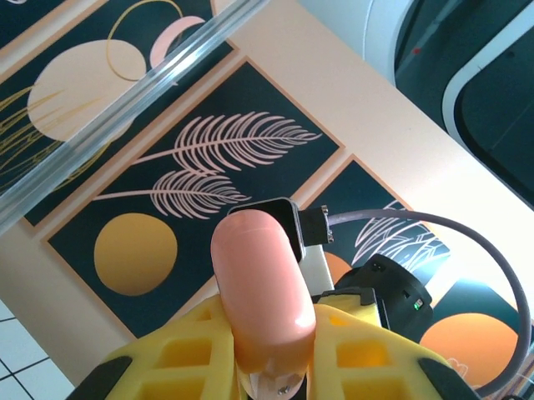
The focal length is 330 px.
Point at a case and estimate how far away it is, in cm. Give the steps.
Pixel: (264, 275)
Endpoints: (243, 210), (285, 374)
Apparent size = √((285 - 243)² + (374 - 210)²) = 169 px
Physical size ≈ 4.1 cm
Depth = focal length × physical size / apparent size = 330 × 4.1 / 169 = 8.0 cm
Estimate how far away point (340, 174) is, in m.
0.759
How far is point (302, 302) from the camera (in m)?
0.077
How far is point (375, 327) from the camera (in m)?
0.076
